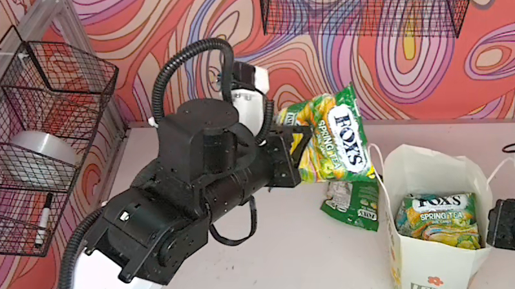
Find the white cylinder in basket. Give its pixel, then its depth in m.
(35, 151), 0.702 m
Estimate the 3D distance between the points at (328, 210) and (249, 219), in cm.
50.7
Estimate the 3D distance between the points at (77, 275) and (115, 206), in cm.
6.7
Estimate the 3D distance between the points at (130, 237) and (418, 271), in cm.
50.7
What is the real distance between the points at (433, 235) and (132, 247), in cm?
52.6
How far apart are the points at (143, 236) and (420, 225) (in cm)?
51.6
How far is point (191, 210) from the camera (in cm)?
44.5
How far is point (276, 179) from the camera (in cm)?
54.9
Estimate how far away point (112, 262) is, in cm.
40.7
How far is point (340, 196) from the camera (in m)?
1.034
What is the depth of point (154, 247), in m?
0.403
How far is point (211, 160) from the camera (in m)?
0.439
